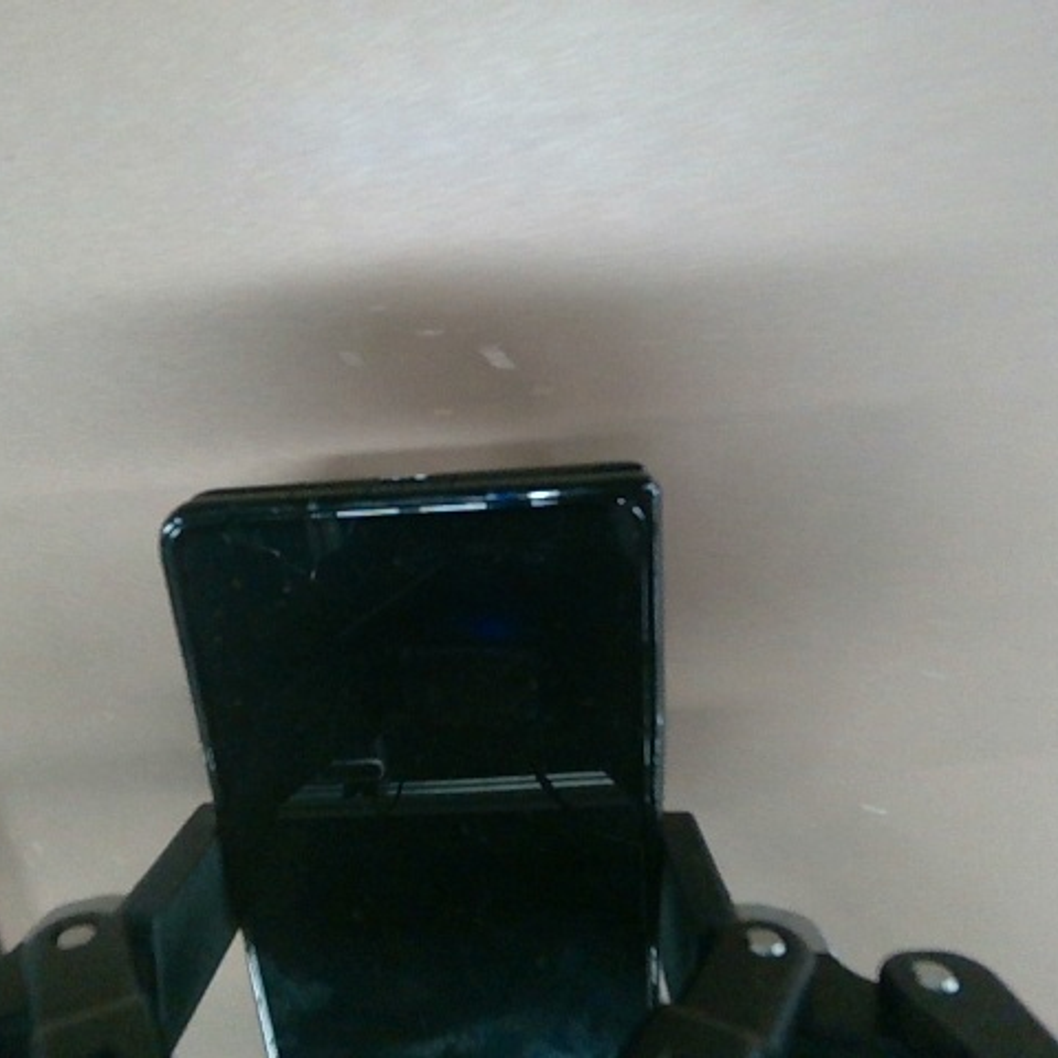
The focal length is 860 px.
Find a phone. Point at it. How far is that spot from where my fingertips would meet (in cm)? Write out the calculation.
Where the fingertips would meet: pixel (454, 843), depth: about 16.4 cm
Phone: pixel (424, 673), depth: about 13.0 cm
Ahead = object depth - fingertip depth = 13.0 - 16.4 = -3.4 cm
Right of the fingertips: about -0.2 cm
Down from the fingertips: about -3.8 cm
Distance = sqrt(ahead^2 + right^2 + down^2) = sqrt((-3.4)^2 + (-0.2)^2 + (-3.8)^2) = 5.1 cm
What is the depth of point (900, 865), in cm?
20.4
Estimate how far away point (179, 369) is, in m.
0.169
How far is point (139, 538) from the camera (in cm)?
18.0
